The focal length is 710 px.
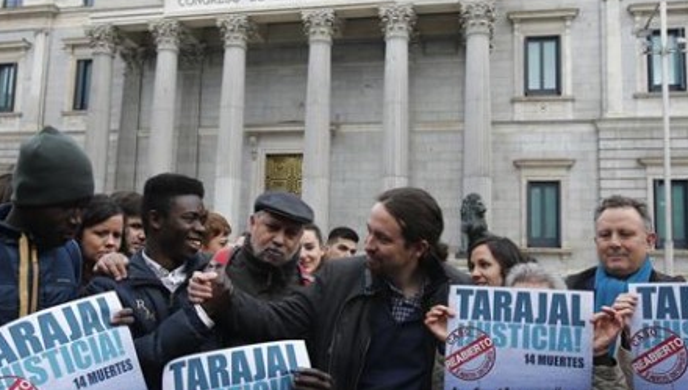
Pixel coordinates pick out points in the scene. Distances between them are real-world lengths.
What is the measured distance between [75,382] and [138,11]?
26.3 m

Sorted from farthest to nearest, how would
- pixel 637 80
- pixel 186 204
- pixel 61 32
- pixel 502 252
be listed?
pixel 61 32 → pixel 637 80 → pixel 502 252 → pixel 186 204

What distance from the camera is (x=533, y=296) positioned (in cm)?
346

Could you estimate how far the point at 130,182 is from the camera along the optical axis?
94.9ft

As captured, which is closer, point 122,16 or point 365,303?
point 365,303

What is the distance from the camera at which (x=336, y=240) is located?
9630 mm

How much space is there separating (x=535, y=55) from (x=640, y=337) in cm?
2448

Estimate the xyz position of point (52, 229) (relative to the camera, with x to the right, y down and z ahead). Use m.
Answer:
(-1.28, 0.15, 3.09)

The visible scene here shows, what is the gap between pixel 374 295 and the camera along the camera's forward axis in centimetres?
363

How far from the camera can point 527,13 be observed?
26255 millimetres

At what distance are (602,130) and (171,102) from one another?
15582mm

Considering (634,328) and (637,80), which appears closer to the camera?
(634,328)

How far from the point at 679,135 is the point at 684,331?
78.6ft

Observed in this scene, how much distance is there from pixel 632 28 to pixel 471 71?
6.48 meters

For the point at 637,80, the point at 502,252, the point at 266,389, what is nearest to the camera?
the point at 266,389

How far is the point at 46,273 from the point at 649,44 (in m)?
24.3

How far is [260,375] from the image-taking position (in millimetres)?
3279

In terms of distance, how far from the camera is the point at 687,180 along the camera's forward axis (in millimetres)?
24664

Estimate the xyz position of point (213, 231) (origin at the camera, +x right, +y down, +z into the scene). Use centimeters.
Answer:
(-133, 37, 719)

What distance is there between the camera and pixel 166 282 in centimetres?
388

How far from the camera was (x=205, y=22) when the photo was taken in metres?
26.4

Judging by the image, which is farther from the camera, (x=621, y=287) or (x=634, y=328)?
(x=621, y=287)

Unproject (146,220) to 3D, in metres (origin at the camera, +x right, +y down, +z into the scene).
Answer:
(-1.14, 0.14, 4.05)
